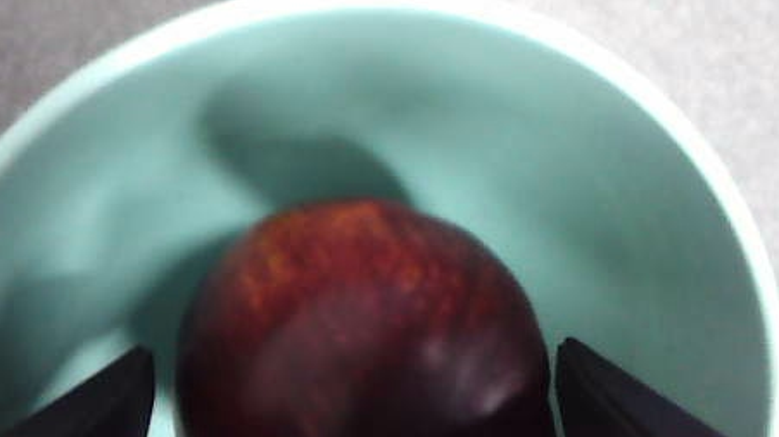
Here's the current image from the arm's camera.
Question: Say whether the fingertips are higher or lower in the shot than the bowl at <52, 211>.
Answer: Lower.

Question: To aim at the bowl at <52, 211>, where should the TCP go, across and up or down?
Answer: Left by 1.8 inches and up by 1.0 inches.

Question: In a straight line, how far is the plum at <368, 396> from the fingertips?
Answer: About 1.0 inches.

